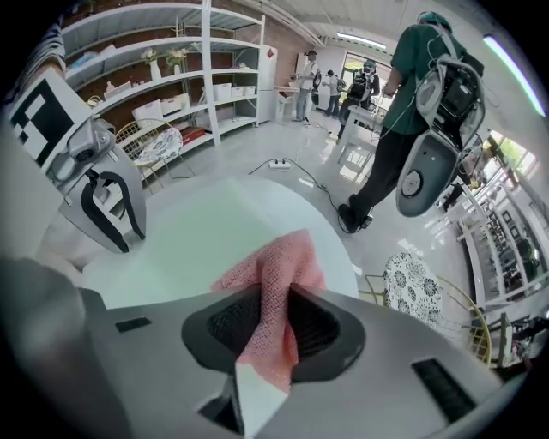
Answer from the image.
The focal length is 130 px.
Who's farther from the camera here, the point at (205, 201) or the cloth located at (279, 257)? The point at (205, 201) lies farther out.
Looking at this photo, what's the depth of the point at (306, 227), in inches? Close to 8.3 in.
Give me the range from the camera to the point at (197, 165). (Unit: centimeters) The point at (197, 165) sits about 134.1 cm away.
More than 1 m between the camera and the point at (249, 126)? Yes
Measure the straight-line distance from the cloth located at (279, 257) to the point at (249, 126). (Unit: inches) 107.0 in
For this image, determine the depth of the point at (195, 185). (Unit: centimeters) The point at (195, 185) sits about 25.5 cm away.
